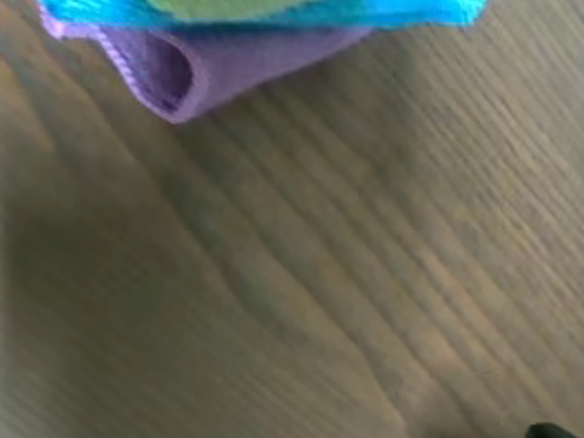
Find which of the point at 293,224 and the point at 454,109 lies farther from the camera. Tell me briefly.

Looks like the point at 454,109.

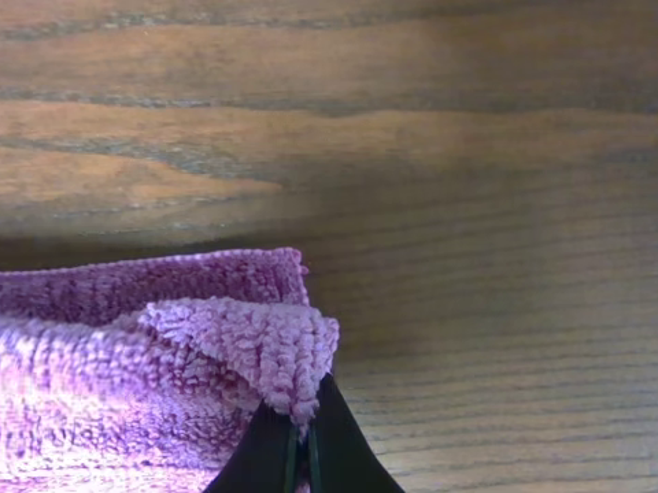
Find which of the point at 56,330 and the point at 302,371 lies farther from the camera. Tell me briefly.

Looks like the point at 56,330.

